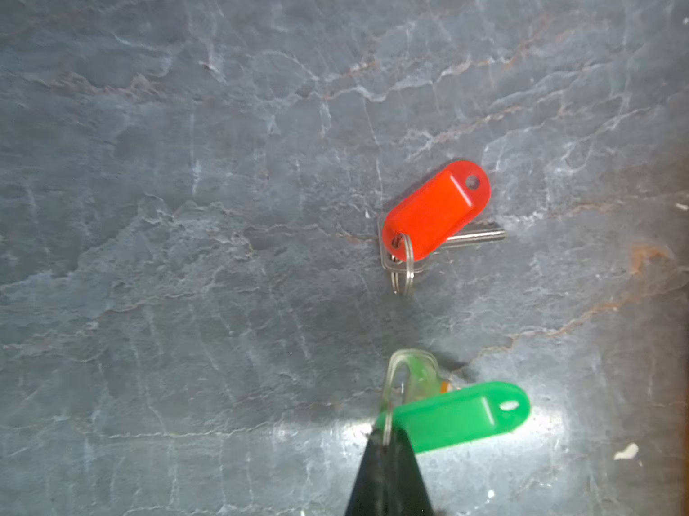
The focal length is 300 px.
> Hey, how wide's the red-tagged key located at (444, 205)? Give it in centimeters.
The red-tagged key located at (444, 205): about 2.2 centimeters.
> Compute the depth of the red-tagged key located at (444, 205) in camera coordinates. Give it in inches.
Approximately 4.8 inches.
